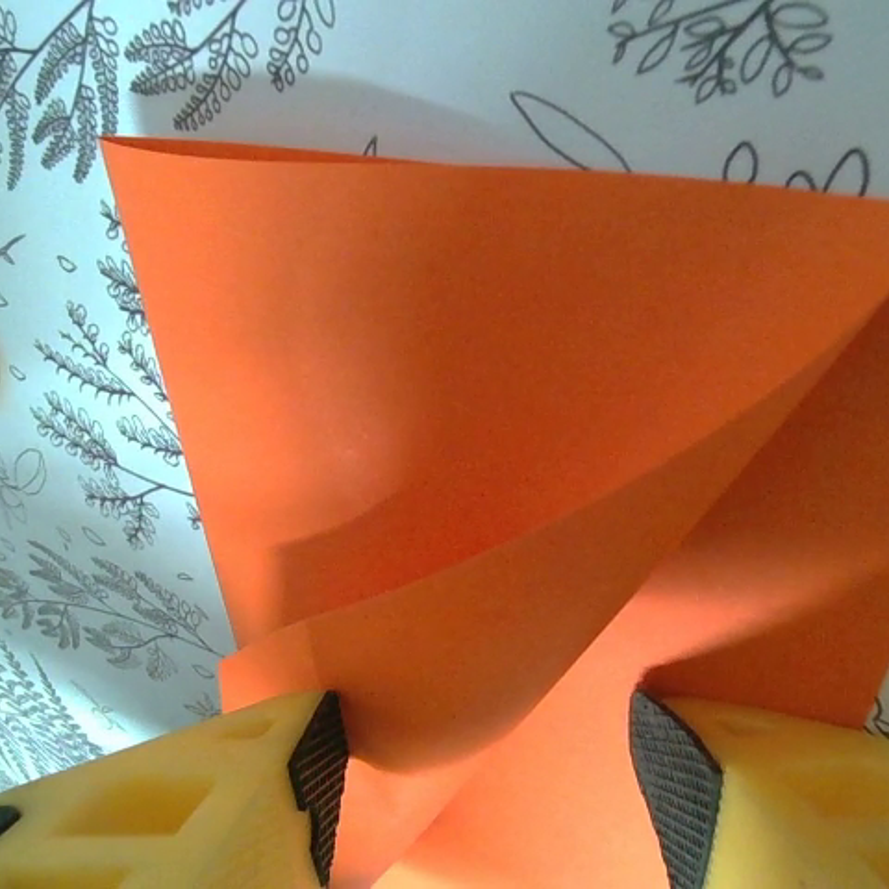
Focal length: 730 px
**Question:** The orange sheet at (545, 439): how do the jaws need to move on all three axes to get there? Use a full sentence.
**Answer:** Seen from the gripper's frame, the fingertips reach the orange sheet by moving 0.4 cm to the right, 3.9 cm up and 0.1 cm forward.

